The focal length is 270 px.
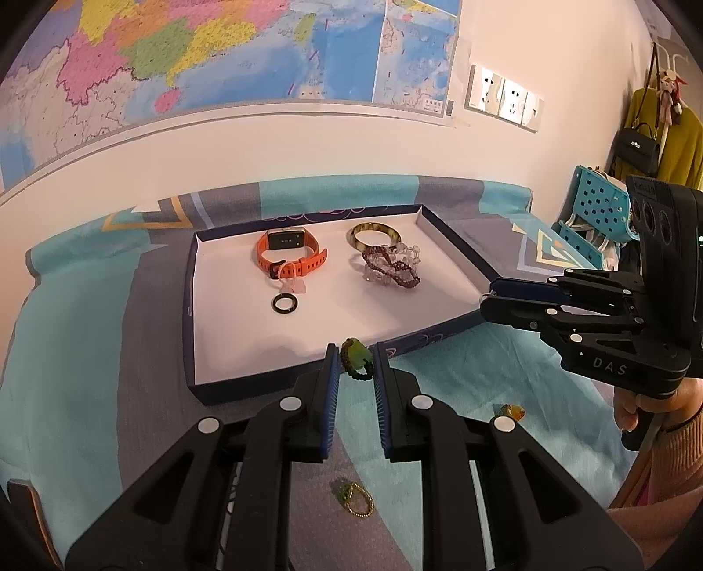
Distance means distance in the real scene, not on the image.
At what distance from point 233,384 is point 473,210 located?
20.55 inches

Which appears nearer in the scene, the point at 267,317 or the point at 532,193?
the point at 267,317

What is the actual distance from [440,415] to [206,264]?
0.893 ft

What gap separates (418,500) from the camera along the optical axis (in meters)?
0.127

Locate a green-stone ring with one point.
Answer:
(357, 358)

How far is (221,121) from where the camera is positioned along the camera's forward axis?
0.867 feet

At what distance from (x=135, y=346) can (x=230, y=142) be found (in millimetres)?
264

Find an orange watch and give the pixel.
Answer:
(290, 255)

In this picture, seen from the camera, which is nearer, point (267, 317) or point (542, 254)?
point (267, 317)

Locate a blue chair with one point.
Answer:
(589,207)

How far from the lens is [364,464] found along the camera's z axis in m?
0.146

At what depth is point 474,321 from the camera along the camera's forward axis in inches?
9.13

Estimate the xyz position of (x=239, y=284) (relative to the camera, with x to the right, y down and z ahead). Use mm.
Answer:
(-111, 2, 247)

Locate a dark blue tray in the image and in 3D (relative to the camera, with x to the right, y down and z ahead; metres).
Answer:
(190, 308), at (-0.133, 0.021, 0.191)

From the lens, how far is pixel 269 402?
170 millimetres

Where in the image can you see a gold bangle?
(375, 234)

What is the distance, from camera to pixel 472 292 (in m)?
0.281

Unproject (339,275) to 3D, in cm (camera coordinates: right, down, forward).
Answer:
(-1.4, -0.8, 27.4)

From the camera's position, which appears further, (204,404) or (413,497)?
(204,404)

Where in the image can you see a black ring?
(284,303)

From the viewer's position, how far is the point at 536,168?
52.9cm

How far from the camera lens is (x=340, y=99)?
0.305m

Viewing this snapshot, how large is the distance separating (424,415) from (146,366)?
0.709 feet
